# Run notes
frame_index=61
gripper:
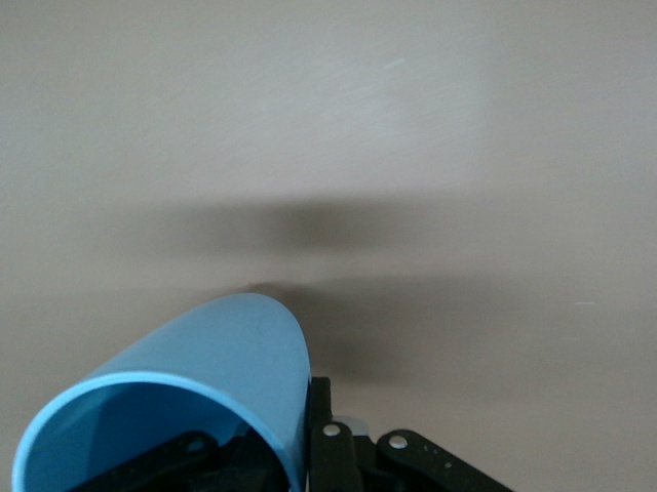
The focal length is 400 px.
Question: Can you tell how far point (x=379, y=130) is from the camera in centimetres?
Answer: Around 20.3 cm

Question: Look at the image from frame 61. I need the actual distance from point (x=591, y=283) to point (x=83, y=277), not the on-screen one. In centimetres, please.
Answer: Around 28.5 cm

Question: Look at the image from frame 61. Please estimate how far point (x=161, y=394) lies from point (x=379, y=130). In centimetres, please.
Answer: Around 16.0 cm

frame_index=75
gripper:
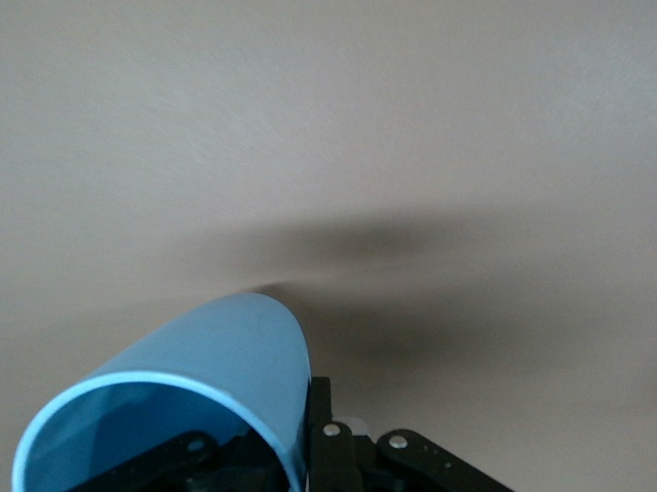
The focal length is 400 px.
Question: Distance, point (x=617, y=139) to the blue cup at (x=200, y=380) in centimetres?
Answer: Around 26.6 cm

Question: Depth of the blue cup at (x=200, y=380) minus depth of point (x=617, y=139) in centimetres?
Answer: Around -13.5 cm

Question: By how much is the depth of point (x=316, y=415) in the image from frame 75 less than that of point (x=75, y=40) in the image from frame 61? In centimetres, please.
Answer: 6.1 cm

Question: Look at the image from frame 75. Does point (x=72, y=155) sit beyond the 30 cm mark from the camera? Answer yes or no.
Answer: No

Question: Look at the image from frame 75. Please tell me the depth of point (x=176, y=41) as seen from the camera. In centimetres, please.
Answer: Around 20.5 cm

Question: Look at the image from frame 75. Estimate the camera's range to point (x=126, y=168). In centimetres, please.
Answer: Around 21.6 cm

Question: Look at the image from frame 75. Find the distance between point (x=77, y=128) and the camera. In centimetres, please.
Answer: Around 21.0 cm

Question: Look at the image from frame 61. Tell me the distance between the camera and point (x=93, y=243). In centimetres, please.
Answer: Around 21.4 cm

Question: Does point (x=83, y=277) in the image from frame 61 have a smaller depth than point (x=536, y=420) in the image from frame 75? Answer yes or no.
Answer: Yes

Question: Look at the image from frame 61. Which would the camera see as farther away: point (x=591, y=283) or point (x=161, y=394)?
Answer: Point (x=591, y=283)

